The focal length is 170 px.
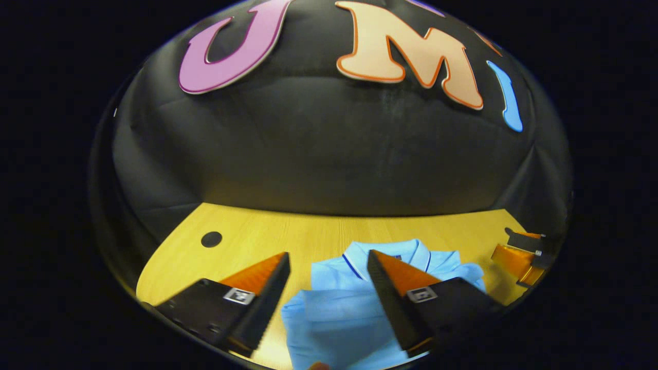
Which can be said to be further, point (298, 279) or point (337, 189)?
point (337, 189)

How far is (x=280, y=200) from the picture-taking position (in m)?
0.347

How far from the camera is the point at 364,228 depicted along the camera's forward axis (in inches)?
13.49

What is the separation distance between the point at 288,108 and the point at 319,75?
0.080 m

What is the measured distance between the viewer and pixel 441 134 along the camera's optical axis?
24.2 cm

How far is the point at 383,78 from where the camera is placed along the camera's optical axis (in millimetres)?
195

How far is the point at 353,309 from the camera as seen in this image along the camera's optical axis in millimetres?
162

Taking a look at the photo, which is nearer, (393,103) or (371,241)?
(393,103)

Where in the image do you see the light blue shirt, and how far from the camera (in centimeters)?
(334, 308), 16.3 centimeters

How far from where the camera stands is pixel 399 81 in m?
0.195

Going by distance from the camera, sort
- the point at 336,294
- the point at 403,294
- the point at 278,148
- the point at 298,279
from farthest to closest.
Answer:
the point at 278,148 > the point at 298,279 > the point at 336,294 > the point at 403,294

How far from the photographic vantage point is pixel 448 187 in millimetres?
306

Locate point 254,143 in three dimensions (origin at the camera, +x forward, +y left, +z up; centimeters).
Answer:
(26.6, 13.3, 9.1)

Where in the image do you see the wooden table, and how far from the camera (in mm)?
(247, 231), 310 mm

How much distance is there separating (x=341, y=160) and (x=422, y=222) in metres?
0.267

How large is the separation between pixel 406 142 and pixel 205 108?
1.263 ft

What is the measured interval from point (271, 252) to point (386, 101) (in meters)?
0.357

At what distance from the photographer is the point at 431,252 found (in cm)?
26.0

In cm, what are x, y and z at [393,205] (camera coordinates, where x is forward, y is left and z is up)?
(34.7, -14.6, -4.7)
